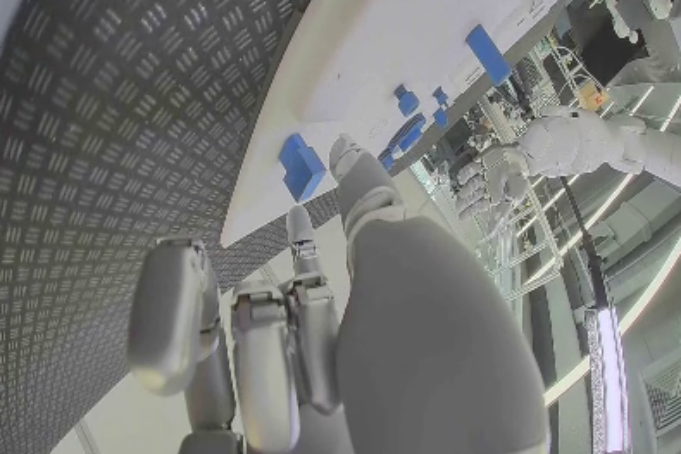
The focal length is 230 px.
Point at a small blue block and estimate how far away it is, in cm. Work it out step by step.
Location: (304, 170)
Edges: (284, 176), (318, 155)
Span in pixels = √((318 - 284)² + (176 - 155)²) = 40 px
True span ≈ 2.1 cm
Depth = focal length · true span / span in pixels = 230 · 2.1 / 40 = 12.1 cm
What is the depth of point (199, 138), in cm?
7.7
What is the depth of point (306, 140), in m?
0.14
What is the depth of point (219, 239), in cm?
15.7
